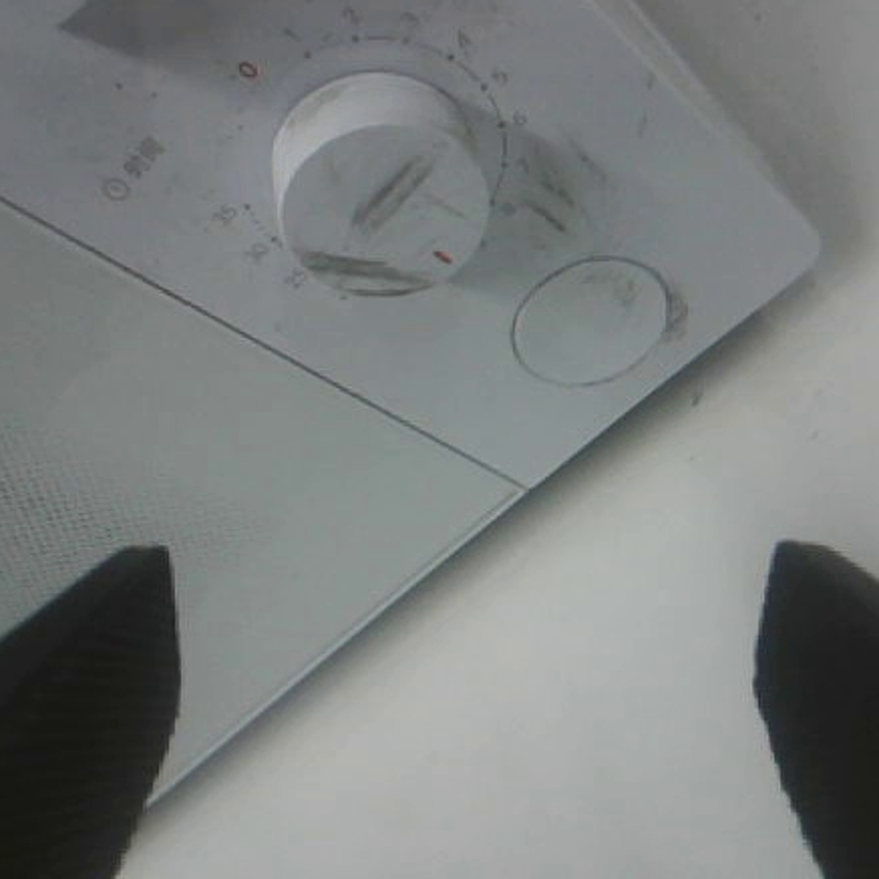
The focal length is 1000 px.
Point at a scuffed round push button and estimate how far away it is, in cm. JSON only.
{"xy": [596, 322], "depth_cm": 21.7}
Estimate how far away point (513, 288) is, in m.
0.206
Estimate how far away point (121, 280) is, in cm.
18.8
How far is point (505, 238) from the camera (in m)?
0.198
